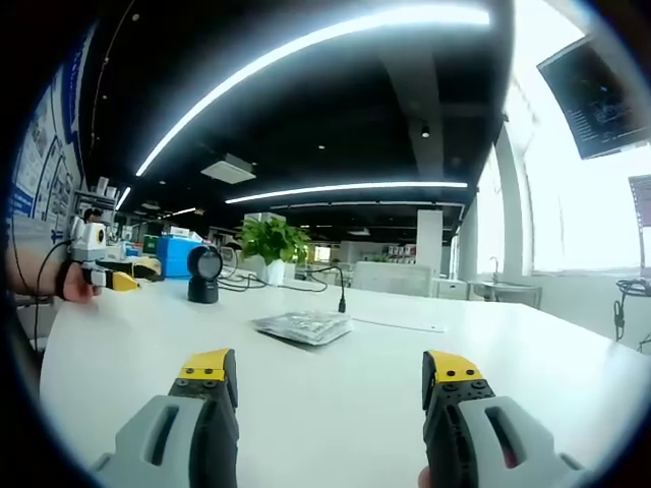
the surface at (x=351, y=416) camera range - 14.1 cm.
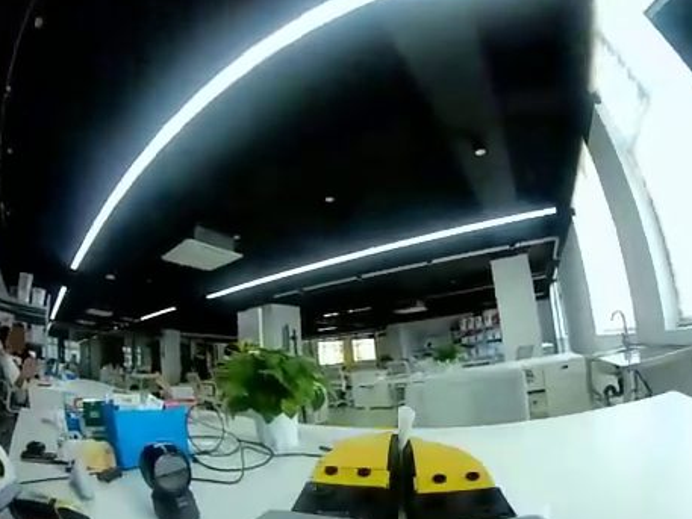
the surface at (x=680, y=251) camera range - 97.6 cm.
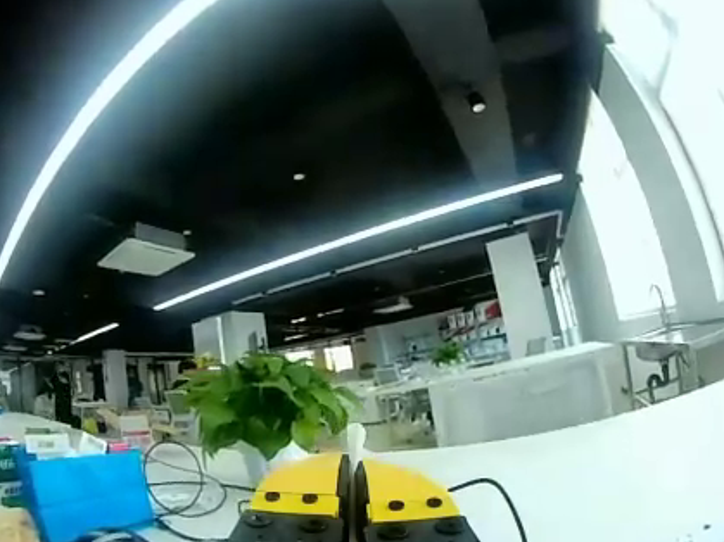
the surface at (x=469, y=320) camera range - 487.2 cm.
